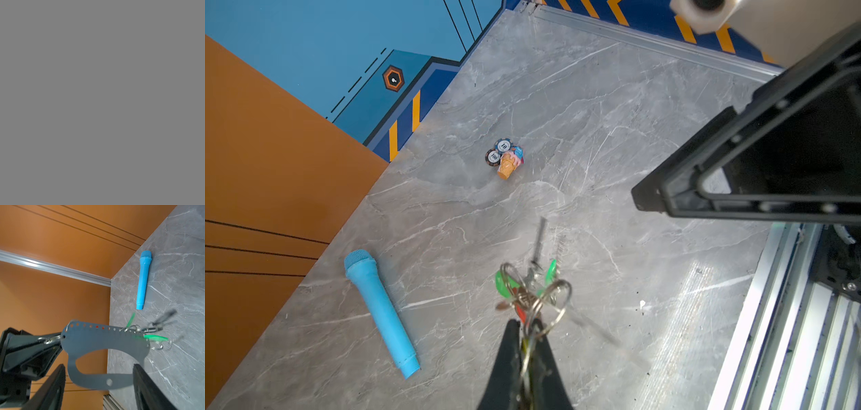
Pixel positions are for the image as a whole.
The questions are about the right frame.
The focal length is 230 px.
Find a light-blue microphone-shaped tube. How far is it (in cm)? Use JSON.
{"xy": [378, 308], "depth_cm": 40.1}
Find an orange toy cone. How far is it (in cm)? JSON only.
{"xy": [504, 160], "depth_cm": 44.8}
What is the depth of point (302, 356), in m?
0.429
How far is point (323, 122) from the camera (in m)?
0.397
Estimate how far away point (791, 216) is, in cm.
8.4
